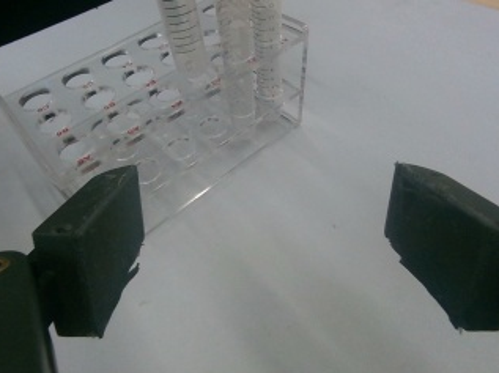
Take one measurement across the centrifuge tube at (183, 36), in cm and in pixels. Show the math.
Physical size ≈ 1.6 cm
Edge pixels: (169, 40), (200, 32)
Size in the image = sqrt((200 - 169)^2 + (40 - 32)^2) = 32 px
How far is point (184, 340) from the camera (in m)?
0.165
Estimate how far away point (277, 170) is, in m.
0.223
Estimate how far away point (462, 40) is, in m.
0.291
